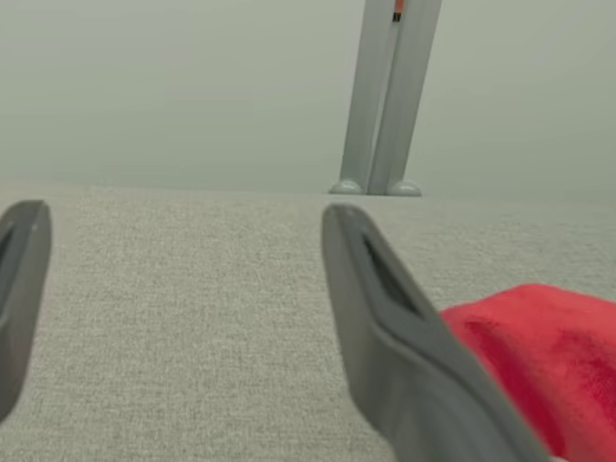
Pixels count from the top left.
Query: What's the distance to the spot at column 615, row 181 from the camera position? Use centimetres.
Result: 87.8 centimetres
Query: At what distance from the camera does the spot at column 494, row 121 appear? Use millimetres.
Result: 816 millimetres
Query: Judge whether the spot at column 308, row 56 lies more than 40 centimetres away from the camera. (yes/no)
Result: yes
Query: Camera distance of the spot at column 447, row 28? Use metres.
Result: 0.752 metres
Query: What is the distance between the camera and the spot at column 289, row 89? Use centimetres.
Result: 75.6 centimetres
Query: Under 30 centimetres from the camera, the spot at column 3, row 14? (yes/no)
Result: no
